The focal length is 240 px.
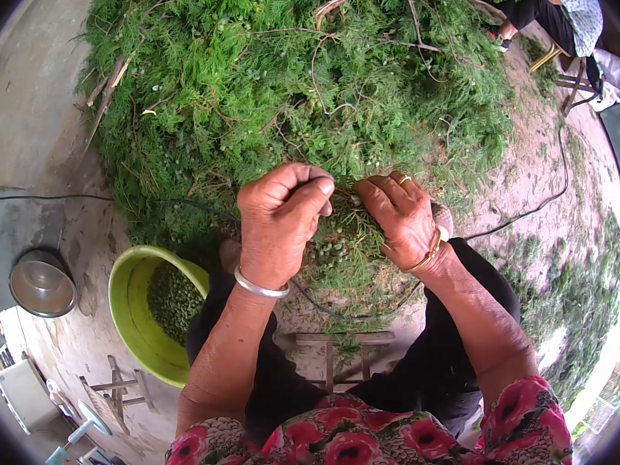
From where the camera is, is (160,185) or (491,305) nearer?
(491,305)

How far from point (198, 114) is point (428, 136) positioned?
627 mm

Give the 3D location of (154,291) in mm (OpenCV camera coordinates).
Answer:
(-559, 217, 710)

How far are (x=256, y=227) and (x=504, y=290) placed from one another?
1.102ft

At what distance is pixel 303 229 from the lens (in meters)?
0.194

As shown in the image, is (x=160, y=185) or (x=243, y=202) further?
(x=160, y=185)

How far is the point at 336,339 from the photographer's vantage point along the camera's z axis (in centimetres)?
68.5

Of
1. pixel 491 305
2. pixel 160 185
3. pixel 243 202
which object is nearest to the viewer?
pixel 243 202

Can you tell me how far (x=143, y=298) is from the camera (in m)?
0.692

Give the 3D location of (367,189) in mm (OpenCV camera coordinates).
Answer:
(58, -43, 234)

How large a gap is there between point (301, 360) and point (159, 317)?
0.540 metres

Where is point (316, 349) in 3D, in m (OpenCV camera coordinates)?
(0.021, 0.387, 0.720)

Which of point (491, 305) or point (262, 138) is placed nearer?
point (491, 305)

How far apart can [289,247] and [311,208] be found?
1.46 inches

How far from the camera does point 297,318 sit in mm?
717

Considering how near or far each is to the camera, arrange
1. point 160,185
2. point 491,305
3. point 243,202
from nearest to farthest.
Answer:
point 243,202 → point 491,305 → point 160,185

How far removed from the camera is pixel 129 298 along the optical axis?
63.0cm

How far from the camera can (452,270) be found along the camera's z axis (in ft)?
0.767

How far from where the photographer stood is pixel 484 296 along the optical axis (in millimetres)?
220

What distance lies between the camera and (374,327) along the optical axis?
0.696 m

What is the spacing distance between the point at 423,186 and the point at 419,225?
1.709ft

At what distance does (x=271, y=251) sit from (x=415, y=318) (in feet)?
2.240

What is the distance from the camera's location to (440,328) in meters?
0.340
